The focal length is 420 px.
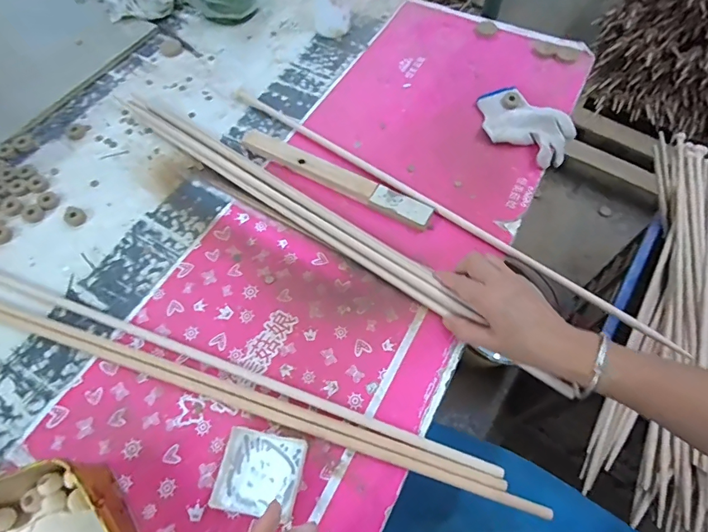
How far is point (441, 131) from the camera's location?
0.638m

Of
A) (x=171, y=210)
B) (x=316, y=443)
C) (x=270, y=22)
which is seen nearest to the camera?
(x=316, y=443)

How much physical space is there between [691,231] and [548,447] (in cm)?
55.6

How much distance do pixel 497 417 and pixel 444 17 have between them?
0.893m

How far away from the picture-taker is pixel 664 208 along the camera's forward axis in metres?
0.830

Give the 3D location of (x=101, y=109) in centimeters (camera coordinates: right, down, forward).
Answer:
(-39.5, -24.5, 66.2)

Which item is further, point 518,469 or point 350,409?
point 518,469

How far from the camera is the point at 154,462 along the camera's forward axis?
41.5cm

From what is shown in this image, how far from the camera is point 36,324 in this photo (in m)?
0.483

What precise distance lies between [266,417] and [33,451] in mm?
231

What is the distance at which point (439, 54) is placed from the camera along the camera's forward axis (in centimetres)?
72.5

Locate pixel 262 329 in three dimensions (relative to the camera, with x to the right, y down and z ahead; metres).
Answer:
(-0.105, 0.073, 0.487)

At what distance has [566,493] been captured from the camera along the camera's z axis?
0.465 meters

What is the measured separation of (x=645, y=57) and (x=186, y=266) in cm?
147.9

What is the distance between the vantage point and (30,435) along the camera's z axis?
1.411ft

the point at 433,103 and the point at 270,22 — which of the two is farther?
the point at 270,22

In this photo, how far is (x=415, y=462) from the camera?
41.2 centimetres

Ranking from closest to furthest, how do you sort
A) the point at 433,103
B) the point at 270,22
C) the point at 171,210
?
the point at 171,210 → the point at 433,103 → the point at 270,22

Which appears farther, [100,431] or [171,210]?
[171,210]

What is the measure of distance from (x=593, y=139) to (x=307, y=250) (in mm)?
1281

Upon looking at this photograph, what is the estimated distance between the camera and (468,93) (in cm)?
68.0

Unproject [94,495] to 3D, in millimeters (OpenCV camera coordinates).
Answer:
(-215, 190, 351)

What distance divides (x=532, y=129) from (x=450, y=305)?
0.311 meters
